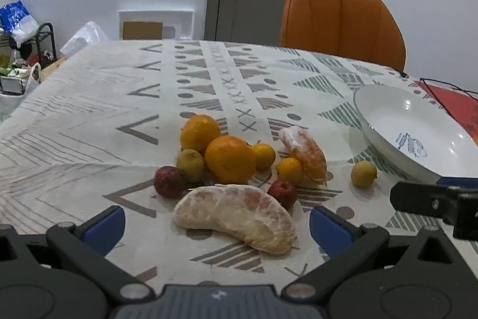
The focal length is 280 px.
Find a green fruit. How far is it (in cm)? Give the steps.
Location: (190, 162)
Endpoints: (181, 151), (202, 177)
Span in pixels = sqrt((202 - 181)^2 + (177 - 151)^2) = 33 px
True span: about 2.7 cm
Distance from the camera = focal length * true span / span in pixels = 280 * 2.7 / 33 = 22.9 cm
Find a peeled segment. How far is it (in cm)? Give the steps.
Location: (243, 212)
Endpoints: (184, 196), (295, 230)
Span in pixels = sqrt((295 - 184)^2 + (230 - 196)^2) = 116 px
True span: about 8.3 cm
Distance from the camera = focal length * true span / span in pixels = 280 * 8.3 / 116 = 20.0 cm
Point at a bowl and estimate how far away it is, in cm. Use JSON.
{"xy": [417, 136], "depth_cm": 32.8}
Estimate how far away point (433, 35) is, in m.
0.880
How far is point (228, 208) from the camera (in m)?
0.200
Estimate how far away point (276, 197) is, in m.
0.213
